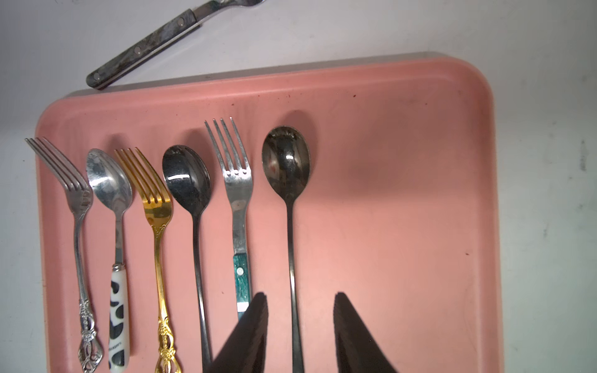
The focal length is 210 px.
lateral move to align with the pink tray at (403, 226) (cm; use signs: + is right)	8.3
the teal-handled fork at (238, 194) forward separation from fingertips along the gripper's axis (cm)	9.4
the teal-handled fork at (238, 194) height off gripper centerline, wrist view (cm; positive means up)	0.1
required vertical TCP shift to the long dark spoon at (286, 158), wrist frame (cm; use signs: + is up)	3.4
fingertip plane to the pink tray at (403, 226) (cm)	7.5
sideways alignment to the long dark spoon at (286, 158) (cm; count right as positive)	-1.1
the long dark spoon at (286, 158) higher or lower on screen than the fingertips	higher
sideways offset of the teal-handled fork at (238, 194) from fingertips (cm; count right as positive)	-5.3
